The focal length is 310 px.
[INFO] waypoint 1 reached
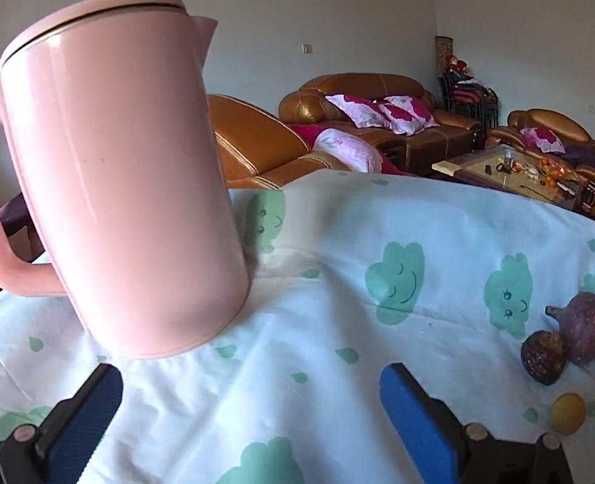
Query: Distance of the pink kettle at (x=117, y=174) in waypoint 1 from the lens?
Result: 0.132m
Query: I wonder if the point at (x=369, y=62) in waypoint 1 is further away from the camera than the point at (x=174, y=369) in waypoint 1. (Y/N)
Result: Y
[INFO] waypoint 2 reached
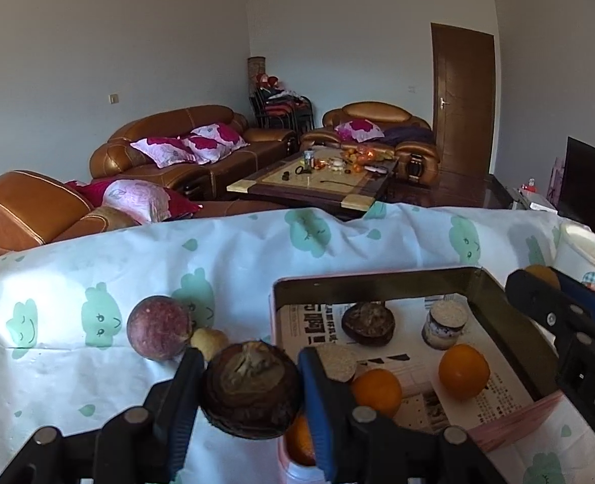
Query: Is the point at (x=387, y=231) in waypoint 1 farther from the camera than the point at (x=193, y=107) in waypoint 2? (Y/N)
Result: N
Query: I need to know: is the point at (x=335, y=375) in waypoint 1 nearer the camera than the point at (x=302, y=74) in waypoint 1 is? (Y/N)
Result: Y
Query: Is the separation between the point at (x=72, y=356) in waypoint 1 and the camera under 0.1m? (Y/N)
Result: N
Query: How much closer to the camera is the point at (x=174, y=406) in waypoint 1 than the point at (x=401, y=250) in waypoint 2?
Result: 0.136m
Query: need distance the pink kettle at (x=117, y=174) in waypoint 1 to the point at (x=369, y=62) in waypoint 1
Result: 3.437m
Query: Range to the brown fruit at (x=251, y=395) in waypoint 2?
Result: 0.092m
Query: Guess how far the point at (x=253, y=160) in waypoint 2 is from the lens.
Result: 2.740m
